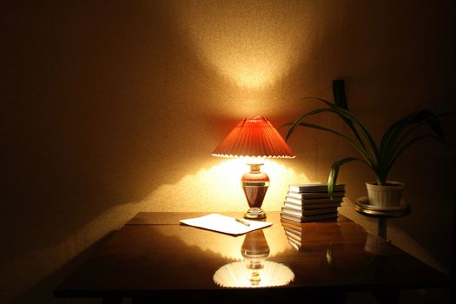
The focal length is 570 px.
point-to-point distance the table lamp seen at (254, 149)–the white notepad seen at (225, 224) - 32 cm
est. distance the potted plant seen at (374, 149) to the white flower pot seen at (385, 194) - 19 cm
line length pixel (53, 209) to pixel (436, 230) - 178 cm
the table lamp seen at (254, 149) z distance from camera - 224 cm
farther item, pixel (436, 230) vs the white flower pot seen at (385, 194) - Pixel (436, 230)
